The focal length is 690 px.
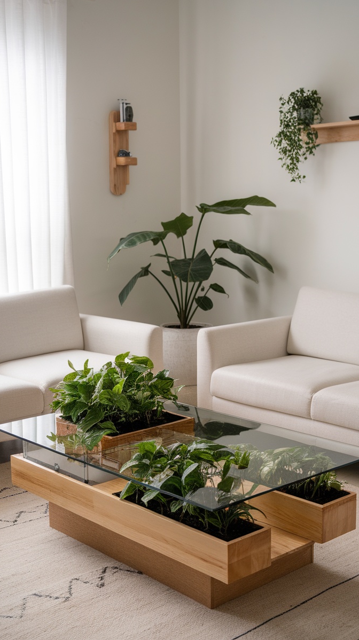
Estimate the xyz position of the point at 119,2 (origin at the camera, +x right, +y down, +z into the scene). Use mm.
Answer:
(-421, -2220, 4867)

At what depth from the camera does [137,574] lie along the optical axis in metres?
2.33

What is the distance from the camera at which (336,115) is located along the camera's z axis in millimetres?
4252

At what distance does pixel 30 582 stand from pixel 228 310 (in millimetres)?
3179

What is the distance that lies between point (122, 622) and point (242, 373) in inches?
69.7

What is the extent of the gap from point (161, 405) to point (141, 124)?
3.08 meters

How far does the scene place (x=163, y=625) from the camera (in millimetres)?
2027

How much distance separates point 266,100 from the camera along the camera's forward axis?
15.4 feet

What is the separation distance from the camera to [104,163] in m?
4.94

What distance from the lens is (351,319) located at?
12.4 feet

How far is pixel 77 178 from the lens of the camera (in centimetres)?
479

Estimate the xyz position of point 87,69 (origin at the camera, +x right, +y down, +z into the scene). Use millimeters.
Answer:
(-632, -1720, 4762)

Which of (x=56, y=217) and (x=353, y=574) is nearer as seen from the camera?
(x=353, y=574)

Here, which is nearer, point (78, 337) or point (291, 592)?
point (291, 592)

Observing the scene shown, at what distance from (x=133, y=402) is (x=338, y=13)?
2.94m

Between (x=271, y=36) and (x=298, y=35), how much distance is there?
243mm

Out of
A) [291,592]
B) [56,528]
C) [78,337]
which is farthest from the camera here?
[78,337]

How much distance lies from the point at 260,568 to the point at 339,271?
2.73 meters

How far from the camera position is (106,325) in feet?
13.6

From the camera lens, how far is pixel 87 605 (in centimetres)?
215

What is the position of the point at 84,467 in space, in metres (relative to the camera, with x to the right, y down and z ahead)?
(-0.33, 0.51, 2.39)

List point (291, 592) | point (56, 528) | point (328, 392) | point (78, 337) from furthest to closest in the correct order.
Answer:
point (78, 337), point (328, 392), point (56, 528), point (291, 592)

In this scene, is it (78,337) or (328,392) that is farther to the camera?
(78,337)
